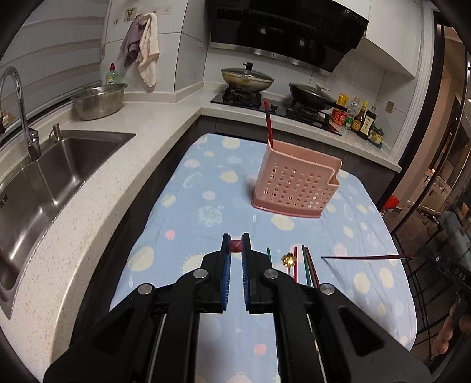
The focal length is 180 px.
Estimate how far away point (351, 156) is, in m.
0.860
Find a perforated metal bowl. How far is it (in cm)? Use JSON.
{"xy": [100, 101], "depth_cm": 49.0}
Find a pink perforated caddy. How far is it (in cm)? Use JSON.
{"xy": [296, 182], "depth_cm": 35.4}
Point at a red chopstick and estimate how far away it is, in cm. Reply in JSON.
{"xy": [270, 140], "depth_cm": 35.5}
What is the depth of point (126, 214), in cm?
30.1
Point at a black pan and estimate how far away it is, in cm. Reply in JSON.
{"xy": [311, 97], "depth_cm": 87.7}
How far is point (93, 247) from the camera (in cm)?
19.7
